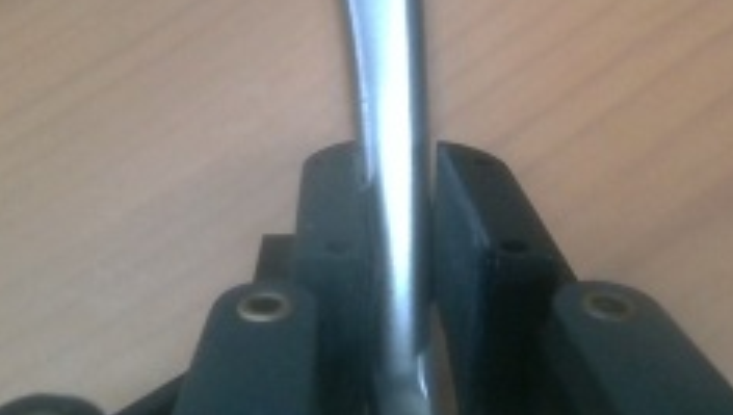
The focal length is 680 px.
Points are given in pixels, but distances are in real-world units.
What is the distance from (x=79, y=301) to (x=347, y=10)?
2.56 inches

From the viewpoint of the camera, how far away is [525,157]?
0.12 meters

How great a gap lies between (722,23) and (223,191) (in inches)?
3.90

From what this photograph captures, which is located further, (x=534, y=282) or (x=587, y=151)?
(x=587, y=151)

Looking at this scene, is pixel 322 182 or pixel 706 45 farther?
pixel 706 45

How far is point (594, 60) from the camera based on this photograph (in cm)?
12.6

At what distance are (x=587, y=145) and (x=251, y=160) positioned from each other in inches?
2.36

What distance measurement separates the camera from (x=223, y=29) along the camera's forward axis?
0.394 feet

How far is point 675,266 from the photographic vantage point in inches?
4.70

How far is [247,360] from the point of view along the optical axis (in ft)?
0.20

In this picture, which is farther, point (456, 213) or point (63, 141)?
point (63, 141)

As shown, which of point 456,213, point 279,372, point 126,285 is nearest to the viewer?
point 279,372

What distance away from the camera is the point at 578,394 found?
65 mm

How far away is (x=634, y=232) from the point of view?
4.73 inches

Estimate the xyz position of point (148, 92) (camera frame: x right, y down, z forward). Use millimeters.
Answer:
(-39, -20, 117)

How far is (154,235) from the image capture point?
11.3cm

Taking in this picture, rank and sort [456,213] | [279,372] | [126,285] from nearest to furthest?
[279,372], [456,213], [126,285]

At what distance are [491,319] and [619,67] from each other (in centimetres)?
7.1

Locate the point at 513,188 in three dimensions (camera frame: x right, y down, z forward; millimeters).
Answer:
(19, -3, 88)

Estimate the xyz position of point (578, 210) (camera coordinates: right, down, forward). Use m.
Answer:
(0.037, 0.000, 0.120)

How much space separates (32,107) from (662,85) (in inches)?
4.47

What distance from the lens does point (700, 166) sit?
0.12 meters

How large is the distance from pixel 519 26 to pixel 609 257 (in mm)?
45
